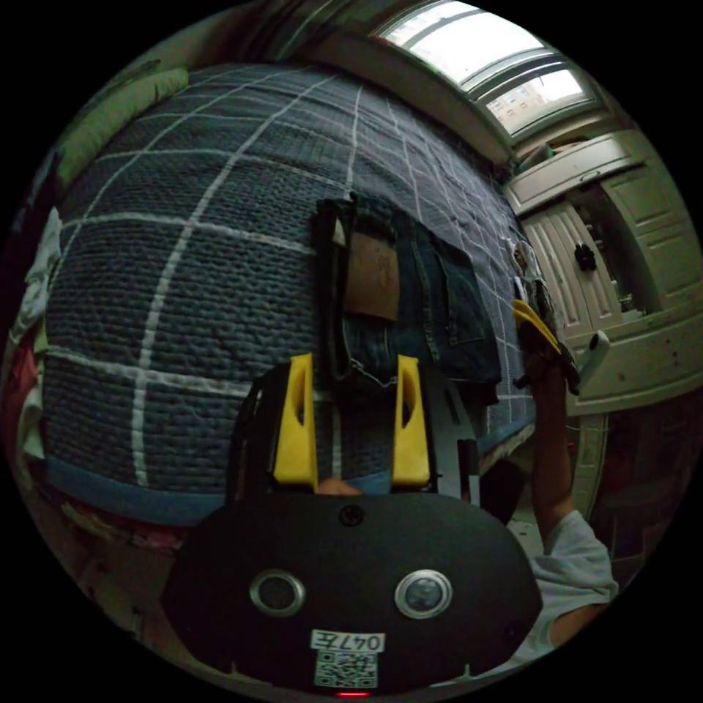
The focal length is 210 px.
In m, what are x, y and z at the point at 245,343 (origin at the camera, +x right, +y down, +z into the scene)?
(-0.128, -0.017, 0.226)

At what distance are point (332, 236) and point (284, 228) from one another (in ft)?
0.279

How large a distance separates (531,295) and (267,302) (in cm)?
123.6

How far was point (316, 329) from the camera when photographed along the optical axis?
0.277 meters

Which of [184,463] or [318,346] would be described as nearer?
[184,463]

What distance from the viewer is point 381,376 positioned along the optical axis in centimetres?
26.8

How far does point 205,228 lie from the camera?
21.1cm

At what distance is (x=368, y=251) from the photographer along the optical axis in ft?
0.923

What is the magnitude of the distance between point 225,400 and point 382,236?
0.322 meters

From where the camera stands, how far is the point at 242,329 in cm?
22.6

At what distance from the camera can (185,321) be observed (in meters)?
0.190

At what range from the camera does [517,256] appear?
102.4 centimetres

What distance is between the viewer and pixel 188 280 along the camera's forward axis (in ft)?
0.643

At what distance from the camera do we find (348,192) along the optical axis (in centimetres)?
36.2

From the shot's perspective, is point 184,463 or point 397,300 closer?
point 184,463

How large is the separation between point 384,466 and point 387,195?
24.11 inches

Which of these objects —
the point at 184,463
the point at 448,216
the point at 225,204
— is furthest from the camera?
the point at 448,216

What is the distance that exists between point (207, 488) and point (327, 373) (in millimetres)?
208

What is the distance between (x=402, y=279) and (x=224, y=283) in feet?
0.871

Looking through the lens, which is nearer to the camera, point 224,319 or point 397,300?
point 224,319

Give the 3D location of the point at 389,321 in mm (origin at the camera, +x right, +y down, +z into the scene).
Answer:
(53, -54, 298)

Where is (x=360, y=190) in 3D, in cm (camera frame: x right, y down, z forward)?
(1.6, -38.7, 38.4)

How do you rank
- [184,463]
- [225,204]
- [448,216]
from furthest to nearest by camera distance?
[448,216], [225,204], [184,463]
